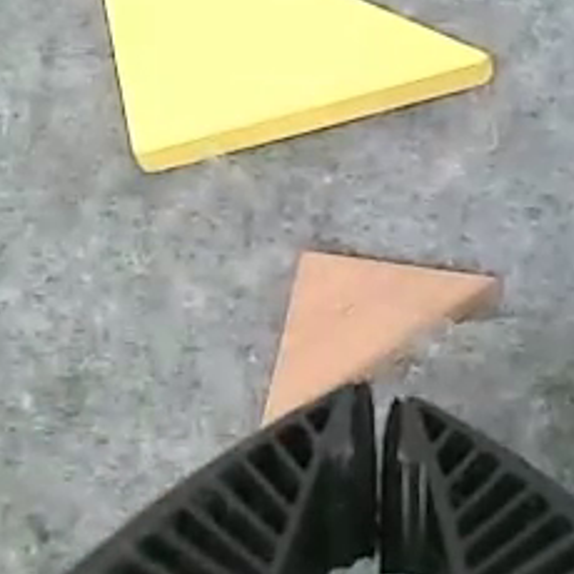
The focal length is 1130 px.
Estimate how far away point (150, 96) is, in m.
0.218
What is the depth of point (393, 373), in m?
0.196
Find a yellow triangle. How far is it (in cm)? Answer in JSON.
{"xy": [250, 31], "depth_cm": 22.3}
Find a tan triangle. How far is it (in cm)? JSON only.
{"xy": [365, 325], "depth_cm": 19.7}
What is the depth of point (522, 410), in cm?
19.2
